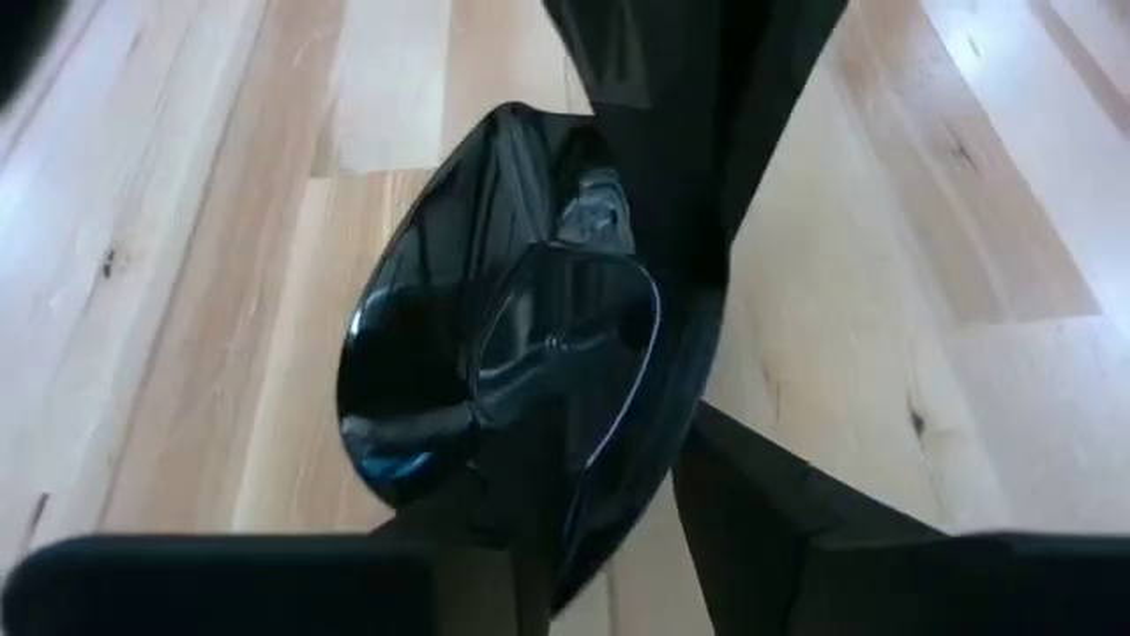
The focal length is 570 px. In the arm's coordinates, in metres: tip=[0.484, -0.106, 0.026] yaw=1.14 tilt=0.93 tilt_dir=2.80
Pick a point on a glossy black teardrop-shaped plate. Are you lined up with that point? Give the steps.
Glossy black teardrop-shaped plate: at (504, 354)
Going straight down, the gripper lands at: (622, 424)
Gap right in the image ≈ -0.020 m
Gap up in the image ≈ 0.008 m
Image right, in the arm's axes = (cos(yaw), sin(yaw)) = (cos(1.14), sin(1.14)) = (0.418, 0.909)
Image up, in the arm's axes = (-sin(yaw), cos(yaw)) = (-0.909, 0.418)
Move = gap right × image right + gap up × image up = -0.020 × (0.418, 0.909) + 0.008 × (-0.909, 0.418) = (-0.016, -0.015) m
New position = tip + move = (0.484, -0.106) + (-0.016, -0.015) = (0.468, -0.121) m
Distance to move = √((-0.016)² + (-0.015)²) = 0.022 m
Lined up (within 0.02 m)? 0.022 ≥ 0.02, so no
